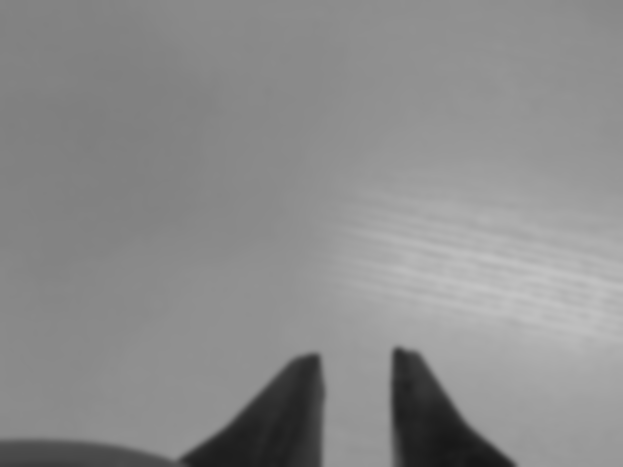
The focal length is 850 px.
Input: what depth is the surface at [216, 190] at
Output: ~36.9 cm
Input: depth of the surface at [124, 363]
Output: ~35.2 cm
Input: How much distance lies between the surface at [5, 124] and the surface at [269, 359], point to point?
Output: ~15.3 cm
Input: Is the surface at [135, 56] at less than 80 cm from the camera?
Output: yes
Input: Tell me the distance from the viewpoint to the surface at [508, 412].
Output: ~34.5 cm
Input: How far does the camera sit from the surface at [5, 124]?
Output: ~37.7 cm
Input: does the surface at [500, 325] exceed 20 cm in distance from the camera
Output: yes
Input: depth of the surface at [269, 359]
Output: ~35.2 cm
